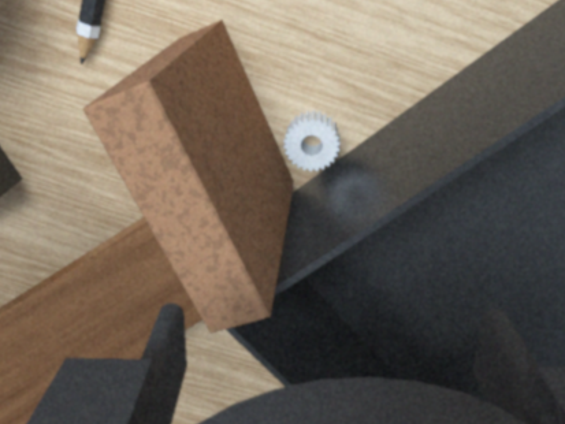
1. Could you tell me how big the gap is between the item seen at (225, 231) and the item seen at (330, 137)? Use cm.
about 0.4 cm
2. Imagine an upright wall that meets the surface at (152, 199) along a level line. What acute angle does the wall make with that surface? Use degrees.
about 90 deg
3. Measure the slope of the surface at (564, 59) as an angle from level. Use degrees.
about 90 deg
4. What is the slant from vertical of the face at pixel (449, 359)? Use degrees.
about 90 deg
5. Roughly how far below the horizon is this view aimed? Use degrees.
about 62 deg
